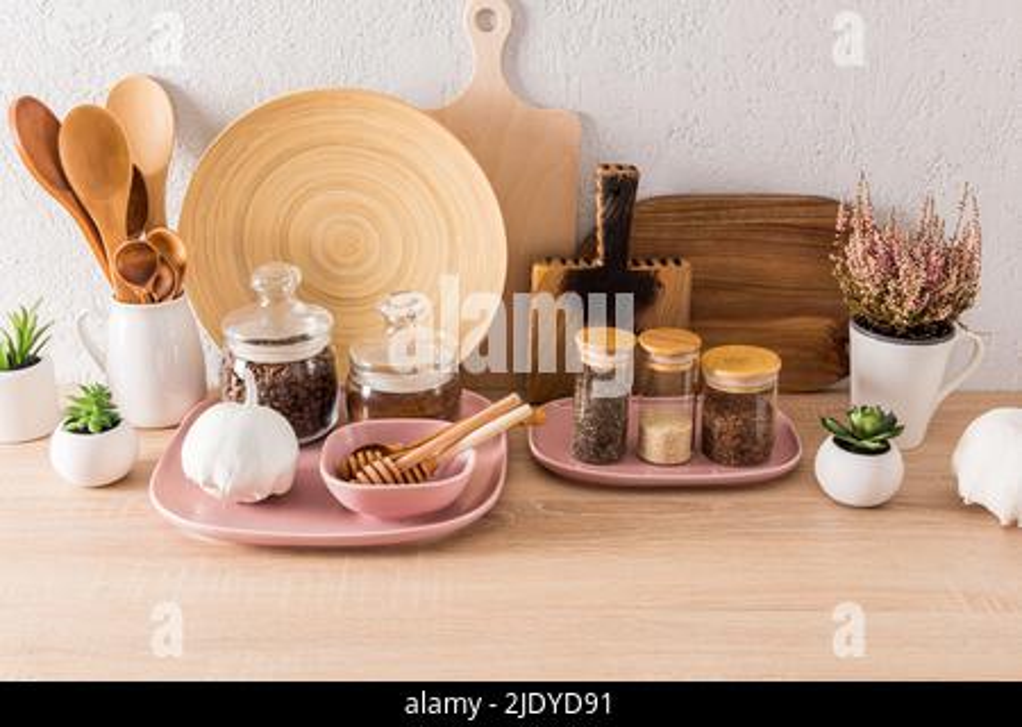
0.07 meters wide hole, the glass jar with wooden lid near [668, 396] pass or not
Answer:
yes
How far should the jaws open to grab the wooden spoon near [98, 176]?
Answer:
0.05 meters
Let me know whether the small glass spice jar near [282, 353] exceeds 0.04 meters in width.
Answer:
yes
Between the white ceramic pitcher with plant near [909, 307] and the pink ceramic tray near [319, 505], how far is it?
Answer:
0.47 meters
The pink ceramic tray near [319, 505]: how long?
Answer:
0.25 meters
